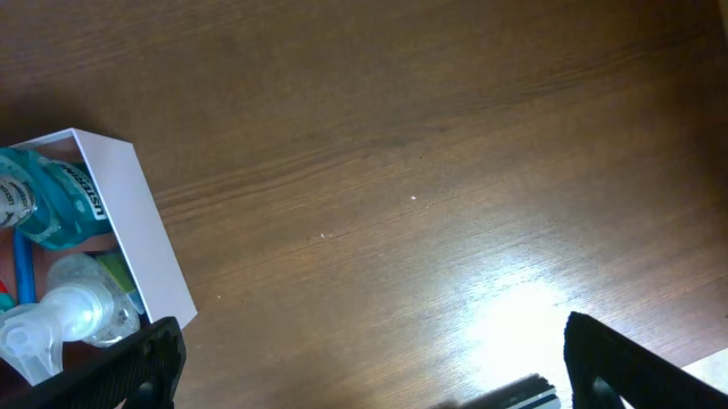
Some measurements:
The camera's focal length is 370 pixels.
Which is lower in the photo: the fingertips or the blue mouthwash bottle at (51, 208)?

The fingertips.

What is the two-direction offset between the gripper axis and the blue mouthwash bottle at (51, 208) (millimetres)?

Left: 209 mm, down: 34 mm.

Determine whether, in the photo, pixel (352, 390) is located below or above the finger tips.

Below.

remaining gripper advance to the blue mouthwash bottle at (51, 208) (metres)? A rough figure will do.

0.15 m.

